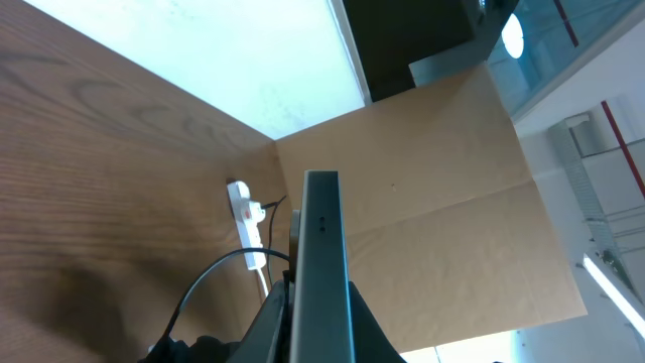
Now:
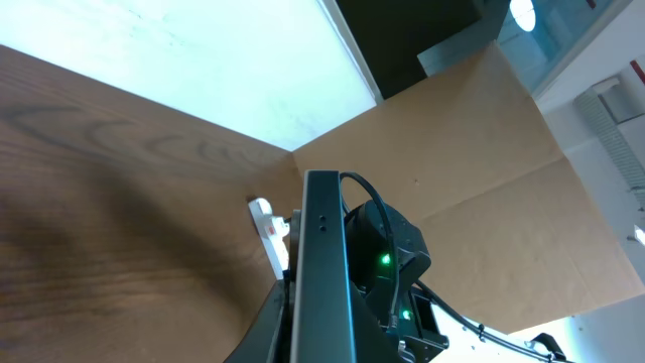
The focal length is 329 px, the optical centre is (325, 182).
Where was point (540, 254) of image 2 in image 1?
[499, 269]
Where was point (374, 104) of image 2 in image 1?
[362, 105]
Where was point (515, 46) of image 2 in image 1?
[501, 70]
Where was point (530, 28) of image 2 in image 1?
[517, 56]
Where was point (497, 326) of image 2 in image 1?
[450, 331]
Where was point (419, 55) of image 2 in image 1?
[411, 65]
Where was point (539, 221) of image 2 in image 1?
[502, 237]
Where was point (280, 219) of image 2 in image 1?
[257, 204]
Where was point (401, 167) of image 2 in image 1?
[381, 170]
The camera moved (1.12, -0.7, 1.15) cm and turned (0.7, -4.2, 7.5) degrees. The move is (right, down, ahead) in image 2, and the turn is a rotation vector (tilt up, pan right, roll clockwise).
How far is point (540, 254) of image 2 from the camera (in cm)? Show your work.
Match in image 1: (499, 269)
Lens distortion: small
Without the rotation = (499, 269) rotated by (-0.7, 4.2, -7.5) degrees = (543, 251)
Parallax in x = 543 - 540 = 3 px, too small to triangulate
Estimated depth ≈ 91.2 cm
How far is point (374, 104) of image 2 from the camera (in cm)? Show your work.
Match in image 1: (362, 105)
Lens distortion: small
Without the rotation = (362, 105) rotated by (-0.7, 4.2, -7.5) degrees = (376, 103)
Parallax in x = 376 - 374 = 2 px, too small to triangulate
Estimated depth ≈ 109.8 cm
